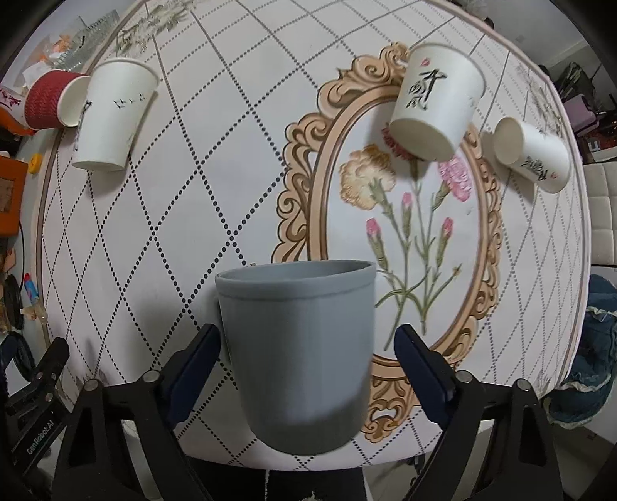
<question>Tell me the distance from the viewpoint to the grey cup at [297, 354].
1. 17.0 cm
2. 31.8 cm
3. 59.4 cm
4. 9.1 cm</question>
<answer>4</answer>
<question>distance from camera to the desk at [231, 192]?
1. 33.9 cm
2. 16.4 cm</question>
<answer>2</answer>
<question>Estimate depth: the point at [309, 347].
1. 16.8 cm
2. 9.1 cm
3. 30.9 cm
4. 56.9 cm</question>
<answer>2</answer>
<question>If you measured straight from the desk at [231, 192] to the grey cup at [297, 354] with a ruler, what would you get?
1. 5.5 cm
2. 12.6 cm
3. 3.7 cm
4. 8.3 cm</question>
<answer>2</answer>
<question>Find the distance between the point at [190, 419] and the camera.
1. 17.0 cm
2. 33.9 cm
3. 67.9 cm</question>
<answer>1</answer>
<question>How far does the camera sit from the point at [317, 250]?
1. 37.2 cm
2. 17.0 cm</question>
<answer>2</answer>
<question>From this vantage point, how far off is the point at [187, 362]?
1. 8.2 cm
2. 1.8 cm
3. 3.8 cm</question>
<answer>1</answer>
<question>What depth would a depth sensor at the camera report for the point at [302, 92]?
1. 7.8 cm
2. 16.3 cm</question>
<answer>2</answer>
